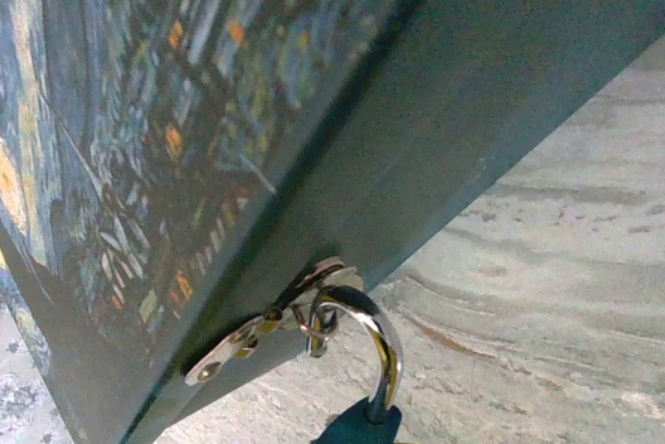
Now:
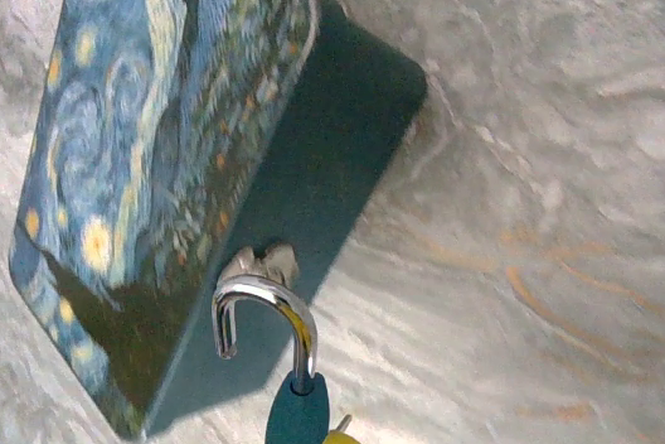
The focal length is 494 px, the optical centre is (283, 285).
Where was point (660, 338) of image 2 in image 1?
out of view
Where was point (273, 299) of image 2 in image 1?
moved
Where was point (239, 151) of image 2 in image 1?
moved
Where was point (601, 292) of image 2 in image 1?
out of view
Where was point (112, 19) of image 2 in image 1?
out of view
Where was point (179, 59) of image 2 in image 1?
out of view
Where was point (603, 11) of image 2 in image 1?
out of view
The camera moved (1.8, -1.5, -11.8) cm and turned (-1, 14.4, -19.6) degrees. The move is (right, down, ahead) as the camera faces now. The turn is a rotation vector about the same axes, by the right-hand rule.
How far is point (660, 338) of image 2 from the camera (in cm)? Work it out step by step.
In image 1: out of view, so can't triangulate
Depth by eye ≈ 14.4 cm
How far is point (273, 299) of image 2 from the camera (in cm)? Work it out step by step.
In image 1: it moved, so can't triangulate
Depth by eye ≈ 8.4 cm
